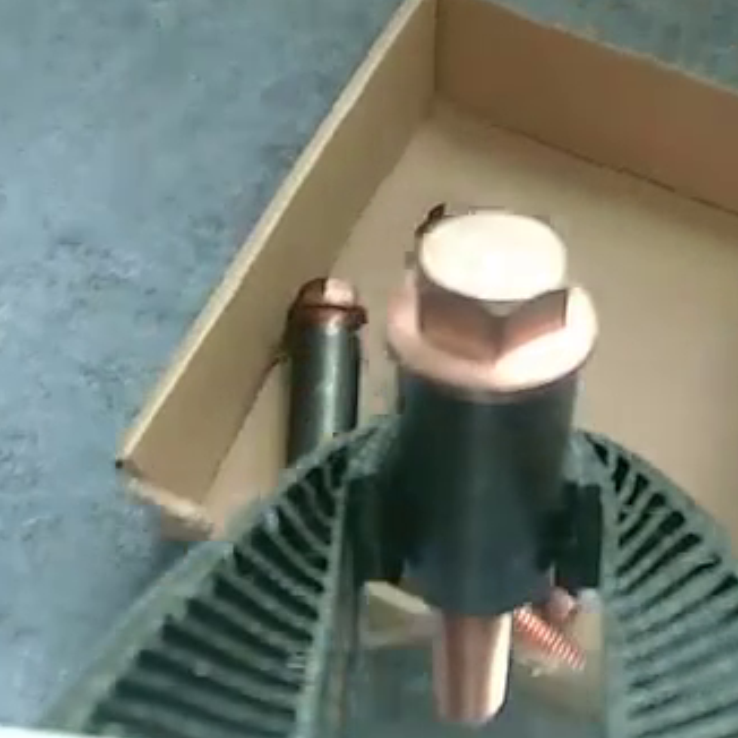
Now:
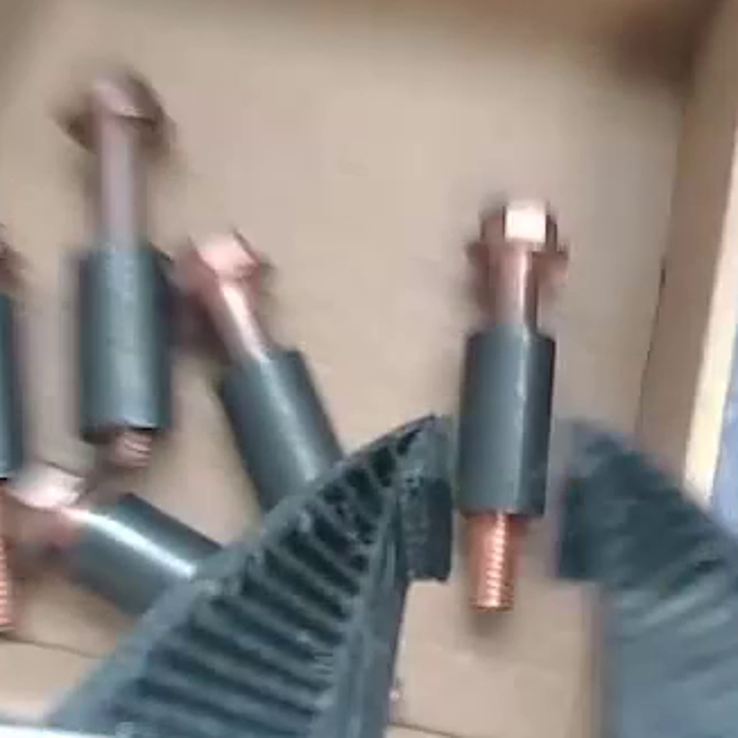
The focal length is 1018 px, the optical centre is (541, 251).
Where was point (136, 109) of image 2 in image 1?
hidden
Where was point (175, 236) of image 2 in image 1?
hidden
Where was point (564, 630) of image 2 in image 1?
hidden
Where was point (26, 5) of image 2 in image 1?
[396, 157]
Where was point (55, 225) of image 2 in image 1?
[387, 304]
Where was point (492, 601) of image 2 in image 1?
hidden
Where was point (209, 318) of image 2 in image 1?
hidden
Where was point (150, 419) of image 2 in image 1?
hidden
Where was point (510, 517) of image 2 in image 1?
hidden
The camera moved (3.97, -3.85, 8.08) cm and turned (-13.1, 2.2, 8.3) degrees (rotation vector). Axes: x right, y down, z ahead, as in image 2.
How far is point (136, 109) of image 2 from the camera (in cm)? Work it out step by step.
Same point in image 1: hidden, so can't triangulate
Estimated depth ≈ 19.7 cm
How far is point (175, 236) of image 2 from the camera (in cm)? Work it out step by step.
Same point in image 1: hidden, so can't triangulate
Estimated depth ≈ 20.6 cm
